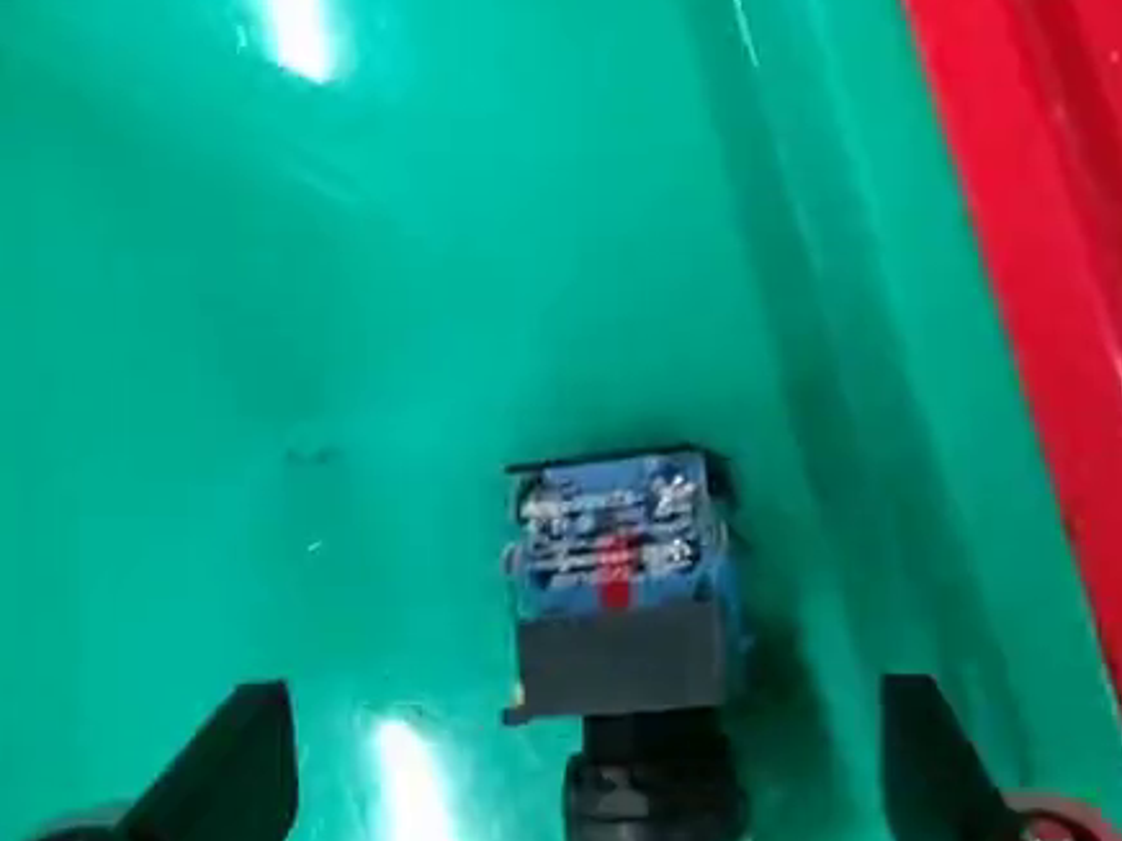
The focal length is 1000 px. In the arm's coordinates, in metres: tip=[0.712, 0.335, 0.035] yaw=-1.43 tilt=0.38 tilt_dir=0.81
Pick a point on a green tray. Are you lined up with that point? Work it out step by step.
Green tray: at (135, 284)
Where the gripper would land: (597, 687)
Error right in the image ≈ -0.114 m
Error up in the image ≈ 0.078 m
Image right, in the arm's axes = (cos(yaw), sin(yaw)) = (cos(-1.43), sin(-1.43)) = (0.140, -0.990)
Image up, in the arm's axes = (-sin(yaw), cos(yaw)) = (0.990, 0.140)
Move = error right · image right + error up · image up = -0.114 · (0.140, -0.990) + 0.078 · (0.990, 0.140) = (0.061, 0.124) m
Target = tip + move = (0.712, 0.335) + (0.061, 0.124) = (0.773, 0.459) m
Length of the move = √(0.061² + 0.124²) = 0.138 m
Lined up (within 0.02 m)? 0.138 ≥ 0.02, so no
